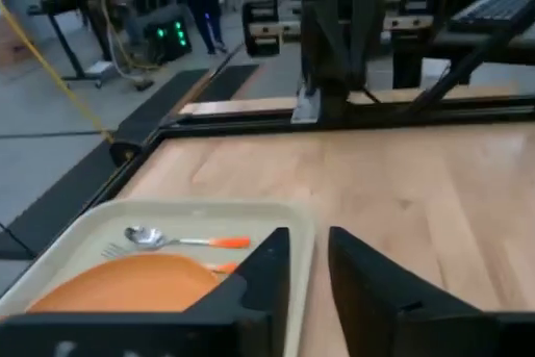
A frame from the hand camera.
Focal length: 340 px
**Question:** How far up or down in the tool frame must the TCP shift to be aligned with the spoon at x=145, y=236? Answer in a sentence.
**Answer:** It's 164 mm down.

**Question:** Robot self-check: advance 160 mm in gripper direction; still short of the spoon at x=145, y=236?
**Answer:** Yes

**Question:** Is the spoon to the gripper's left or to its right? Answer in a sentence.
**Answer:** Pretty sure it's left.

